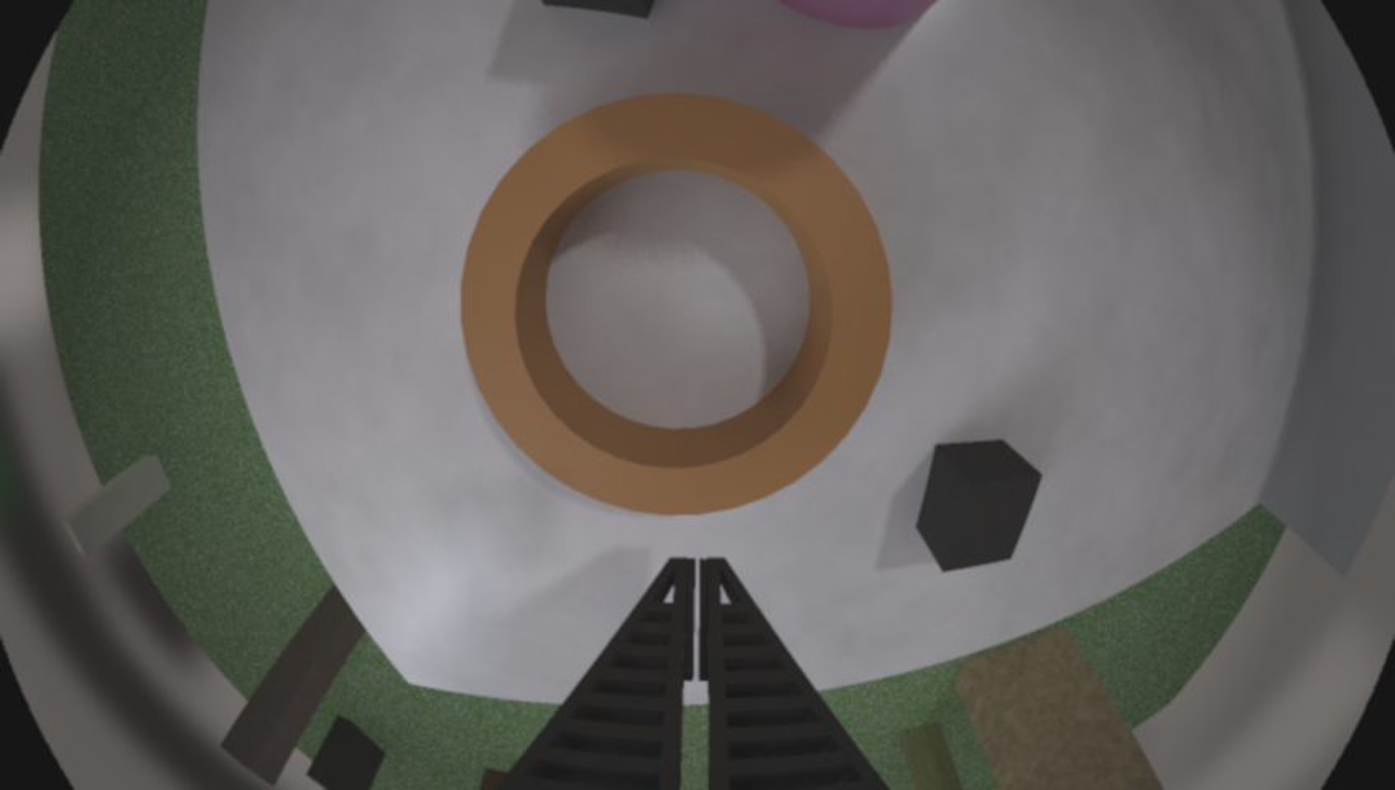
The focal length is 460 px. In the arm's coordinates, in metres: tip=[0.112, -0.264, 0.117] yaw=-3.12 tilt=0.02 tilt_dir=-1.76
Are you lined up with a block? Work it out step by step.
Block: pixel (976, 502)
Where the gripper would land: (698, 472)
Error right in the picture ≈ 0.085 m
Error up in the picture ≈ 0.002 m
Picture right, in the arm's axes = (cos(yaw), sin(yaw)) = (cos(-3.12), sin(-3.12)) = (-1.000, -0.022)
Picture up, in the arm's axes = (-sin(yaw), cos(yaw)) = (0.022, -1.000)
Move = error right · picture right + error up · picture up = 0.085 · (-1.000, -0.022) + 0.002 · (0.022, -1.000) = (-0.085, -0.004) m
New position = tip + move = (0.112, -0.264) + (-0.085, -0.004) = (0.027, -0.268) m
Distance to move = √((-0.085)² + (-0.004)²) = 0.085 m
Lined up (within 0.02 m)? 0.085 ≥ 0.02, so no
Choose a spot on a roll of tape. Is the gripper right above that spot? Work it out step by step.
Roll of tape: pixel (614, 440)
Where the gripper would land: (698, 472)
Error right in the picture ≈ -0.024 m
Error up in the picture ≈ 0.020 m
Picture right, in the arm's axes = (cos(yaw), sin(yaw)) = (cos(-3.12), sin(-3.12)) = (-1.000, -0.022)
Picture up, in the arm's axes = (-sin(yaw), cos(yaw)) = (0.022, -1.000)
Move = error right · picture right + error up · picture up = -0.024 · (-1.000, -0.022) + 0.020 · (0.022, -1.000) = (0.024, -0.019) m
New position = tip + move = (0.112, -0.264) + (0.024, -0.019) = (0.136, -0.283) m
Distance to move = √(0.024² + (-0.019)²) = 0.031 m
Lined up (within 0.02 m)? 0.031 ≥ 0.02, so no
